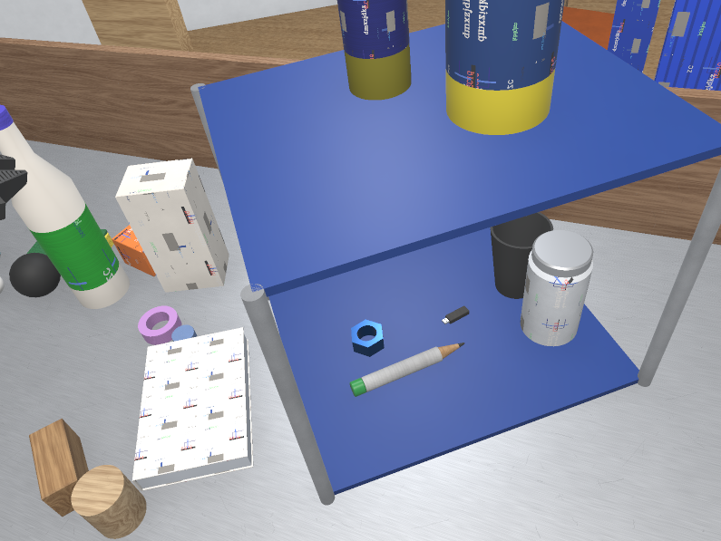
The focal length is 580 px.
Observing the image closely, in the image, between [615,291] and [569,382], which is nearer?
[569,382]

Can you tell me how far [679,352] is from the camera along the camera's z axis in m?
0.685

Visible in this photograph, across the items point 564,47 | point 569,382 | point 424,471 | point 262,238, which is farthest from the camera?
point 569,382

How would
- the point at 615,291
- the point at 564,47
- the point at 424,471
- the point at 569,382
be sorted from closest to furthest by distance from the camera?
1. the point at 564,47
2. the point at 424,471
3. the point at 569,382
4. the point at 615,291

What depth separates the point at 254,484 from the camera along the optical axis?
62.9 cm

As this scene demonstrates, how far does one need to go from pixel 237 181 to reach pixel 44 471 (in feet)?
1.304

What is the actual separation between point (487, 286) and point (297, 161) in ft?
1.279

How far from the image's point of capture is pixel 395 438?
2.098 feet

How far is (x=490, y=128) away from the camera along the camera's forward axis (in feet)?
1.545

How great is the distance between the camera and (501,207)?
41.1cm

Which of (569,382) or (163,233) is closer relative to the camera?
(569,382)

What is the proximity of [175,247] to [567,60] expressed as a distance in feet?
1.759

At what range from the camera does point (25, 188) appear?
70.3 centimetres

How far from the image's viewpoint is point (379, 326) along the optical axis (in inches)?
28.57

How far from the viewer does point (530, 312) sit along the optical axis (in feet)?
2.217

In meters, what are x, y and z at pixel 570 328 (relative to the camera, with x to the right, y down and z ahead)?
(0.245, 0.068, 0.675)

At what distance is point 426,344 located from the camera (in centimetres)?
72.3

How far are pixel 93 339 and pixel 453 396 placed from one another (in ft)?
1.638

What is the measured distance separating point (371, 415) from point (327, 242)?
319 millimetres

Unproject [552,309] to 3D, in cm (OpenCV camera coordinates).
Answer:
(21.5, 4.4, 64.7)

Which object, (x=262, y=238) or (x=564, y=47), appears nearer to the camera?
(x=262, y=238)

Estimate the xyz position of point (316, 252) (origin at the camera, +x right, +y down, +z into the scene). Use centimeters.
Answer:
(-3.1, -1.3, 40.0)

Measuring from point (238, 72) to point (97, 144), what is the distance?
17.17 inches
